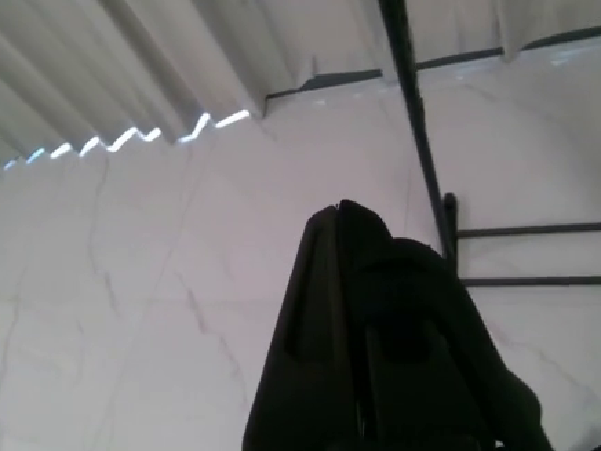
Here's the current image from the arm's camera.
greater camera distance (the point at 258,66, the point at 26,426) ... The point at 258,66.
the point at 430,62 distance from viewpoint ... 155 centimeters.
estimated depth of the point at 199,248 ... 147 centimeters.
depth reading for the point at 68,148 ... 208 centimeters.
